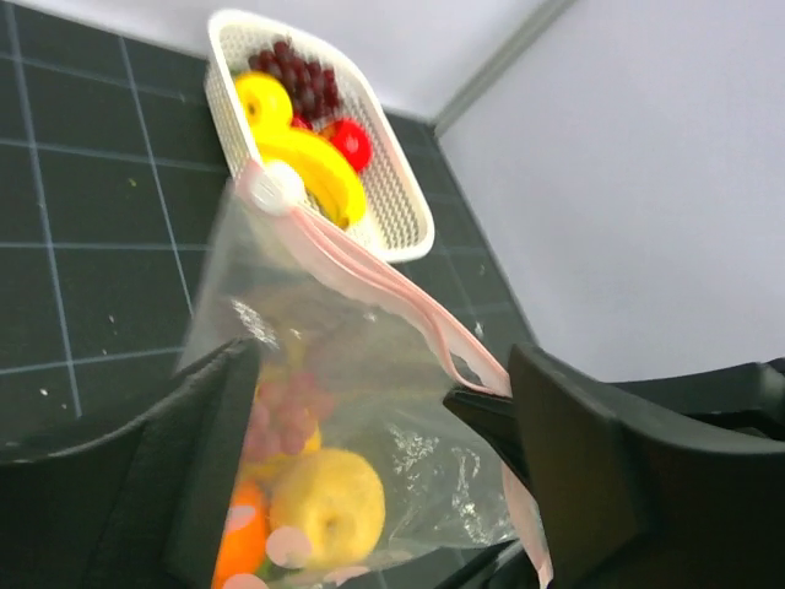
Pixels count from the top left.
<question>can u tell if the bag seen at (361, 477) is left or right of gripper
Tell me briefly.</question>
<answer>With respect to the fingers, the bag seen at (361, 477) is located on the left.</answer>
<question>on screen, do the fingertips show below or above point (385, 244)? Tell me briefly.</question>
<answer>The fingertips appear below point (385, 244) in the photo.</answer>
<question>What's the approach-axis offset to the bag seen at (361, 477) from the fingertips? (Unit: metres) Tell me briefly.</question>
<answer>The approach-axis offset between the TCP and the bag seen at (361, 477) is 0.009 metres.</answer>
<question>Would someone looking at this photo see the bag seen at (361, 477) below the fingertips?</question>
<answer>Yes.</answer>
